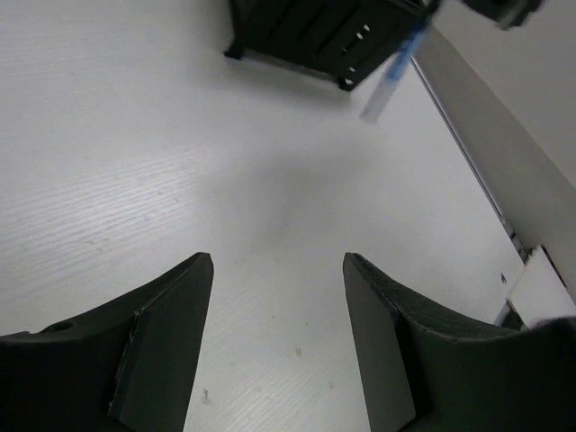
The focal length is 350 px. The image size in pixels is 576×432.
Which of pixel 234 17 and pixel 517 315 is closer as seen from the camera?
pixel 234 17

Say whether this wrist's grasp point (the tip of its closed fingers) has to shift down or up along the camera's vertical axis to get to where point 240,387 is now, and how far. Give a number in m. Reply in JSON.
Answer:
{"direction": "down", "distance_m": 0.116}

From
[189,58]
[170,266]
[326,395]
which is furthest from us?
[189,58]

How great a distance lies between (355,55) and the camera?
413 mm

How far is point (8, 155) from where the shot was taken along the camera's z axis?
0.791 feet

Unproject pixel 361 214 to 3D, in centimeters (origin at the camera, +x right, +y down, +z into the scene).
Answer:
(8.4, -0.8, 41.7)

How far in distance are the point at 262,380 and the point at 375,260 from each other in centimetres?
18.9

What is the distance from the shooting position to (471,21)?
59.1 cm

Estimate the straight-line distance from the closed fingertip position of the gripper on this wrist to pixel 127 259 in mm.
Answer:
163

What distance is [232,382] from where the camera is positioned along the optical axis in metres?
0.276

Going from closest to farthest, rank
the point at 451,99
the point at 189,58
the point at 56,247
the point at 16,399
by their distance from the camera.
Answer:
the point at 16,399 → the point at 56,247 → the point at 189,58 → the point at 451,99

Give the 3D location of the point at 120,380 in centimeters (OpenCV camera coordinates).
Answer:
(-3.4, 3.2, 7.0)

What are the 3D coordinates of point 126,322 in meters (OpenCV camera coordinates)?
(-0.036, 0.022, 0.077)

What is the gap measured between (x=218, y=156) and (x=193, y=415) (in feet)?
0.715

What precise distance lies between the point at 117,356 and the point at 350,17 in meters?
0.387

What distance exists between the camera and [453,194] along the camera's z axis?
54.7 centimetres

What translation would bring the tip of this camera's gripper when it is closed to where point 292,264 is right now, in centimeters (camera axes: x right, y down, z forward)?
(0.7, 2.5, 19.2)

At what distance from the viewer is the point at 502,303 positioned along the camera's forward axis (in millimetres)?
526

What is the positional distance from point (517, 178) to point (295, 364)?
562 mm

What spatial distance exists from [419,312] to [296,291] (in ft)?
0.843

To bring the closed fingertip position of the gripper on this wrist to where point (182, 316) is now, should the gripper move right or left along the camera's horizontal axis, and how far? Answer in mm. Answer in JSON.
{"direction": "left", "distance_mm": 28}

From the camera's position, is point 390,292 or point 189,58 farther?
point 189,58

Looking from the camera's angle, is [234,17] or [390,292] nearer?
[390,292]

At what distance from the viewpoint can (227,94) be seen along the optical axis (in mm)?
363

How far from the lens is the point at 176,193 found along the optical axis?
30.0 cm

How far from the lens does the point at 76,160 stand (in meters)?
0.264

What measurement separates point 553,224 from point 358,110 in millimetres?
436
